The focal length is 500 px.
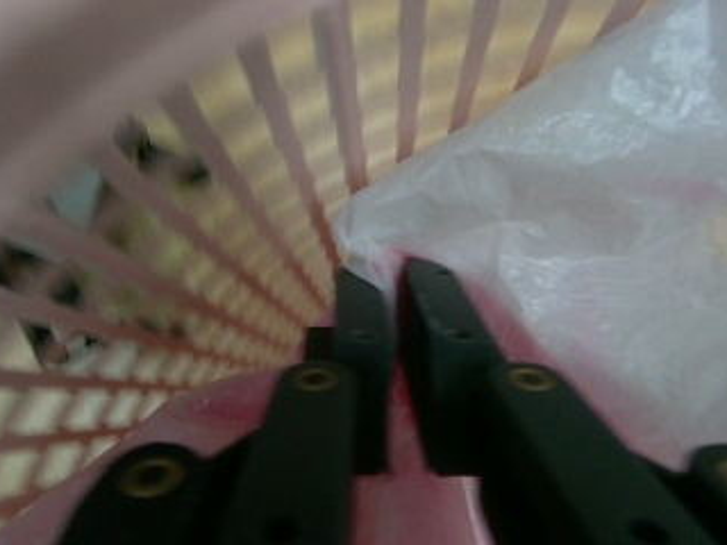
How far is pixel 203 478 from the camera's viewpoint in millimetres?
57

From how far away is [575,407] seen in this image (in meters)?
0.066

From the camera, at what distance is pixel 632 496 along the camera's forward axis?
0.051 meters

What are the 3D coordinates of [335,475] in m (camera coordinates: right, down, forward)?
(-0.003, 0.022, 0.055)

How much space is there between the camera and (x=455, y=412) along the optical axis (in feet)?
0.262

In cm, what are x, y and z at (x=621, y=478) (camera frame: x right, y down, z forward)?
(2.8, 2.2, 5.4)

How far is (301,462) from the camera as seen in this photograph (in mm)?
56

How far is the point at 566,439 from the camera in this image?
0.060 meters

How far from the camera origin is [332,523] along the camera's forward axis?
0.048 metres

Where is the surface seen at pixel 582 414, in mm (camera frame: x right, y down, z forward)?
(28, 18, 65)

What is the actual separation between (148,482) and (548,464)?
0.150 ft

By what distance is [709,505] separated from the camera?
5.6cm

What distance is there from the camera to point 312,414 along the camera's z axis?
0.214 feet
